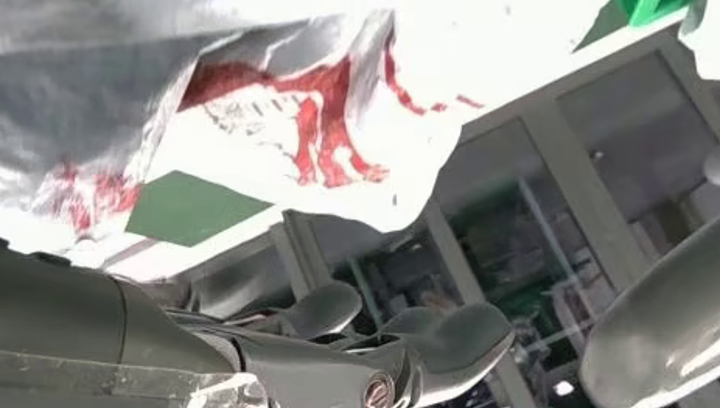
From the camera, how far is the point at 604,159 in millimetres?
2571

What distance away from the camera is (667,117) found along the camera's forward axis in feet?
8.28

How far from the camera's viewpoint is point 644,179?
8.340 feet

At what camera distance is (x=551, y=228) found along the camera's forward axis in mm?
2606

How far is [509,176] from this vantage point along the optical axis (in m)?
2.64

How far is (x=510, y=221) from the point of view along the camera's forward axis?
104.10 inches

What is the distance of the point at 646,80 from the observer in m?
2.53

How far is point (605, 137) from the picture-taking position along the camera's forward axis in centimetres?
257.0
